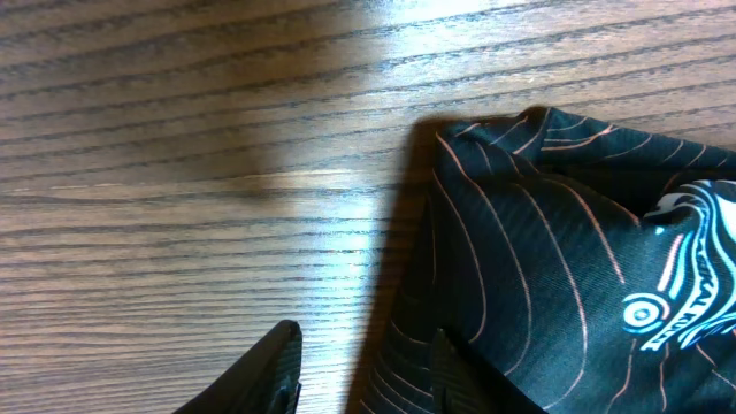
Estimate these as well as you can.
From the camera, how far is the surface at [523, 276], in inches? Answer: 3.5 inches
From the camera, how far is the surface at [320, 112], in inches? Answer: 3.9 inches
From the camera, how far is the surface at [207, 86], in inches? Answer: 3.7 inches
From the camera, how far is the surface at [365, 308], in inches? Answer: 5.4 inches
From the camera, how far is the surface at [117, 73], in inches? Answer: 3.5 inches
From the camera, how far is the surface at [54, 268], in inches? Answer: 4.5 inches
